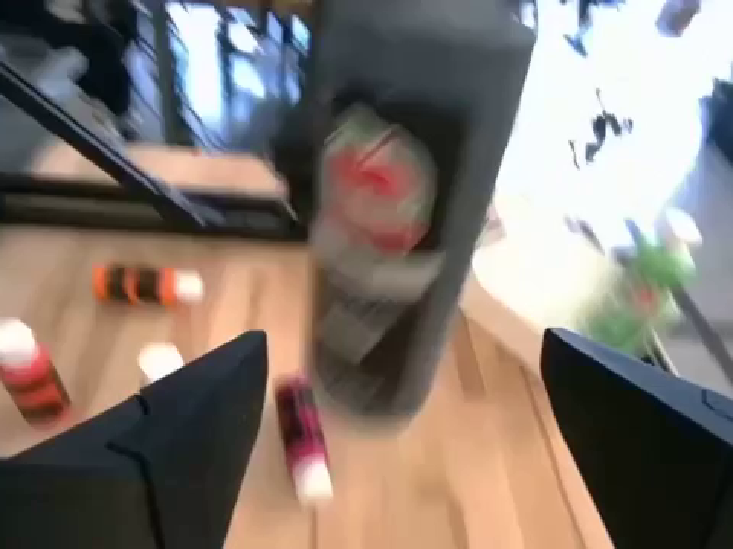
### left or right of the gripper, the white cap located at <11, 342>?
left

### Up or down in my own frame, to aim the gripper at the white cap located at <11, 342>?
down

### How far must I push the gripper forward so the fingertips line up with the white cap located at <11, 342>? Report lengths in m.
0.201 m

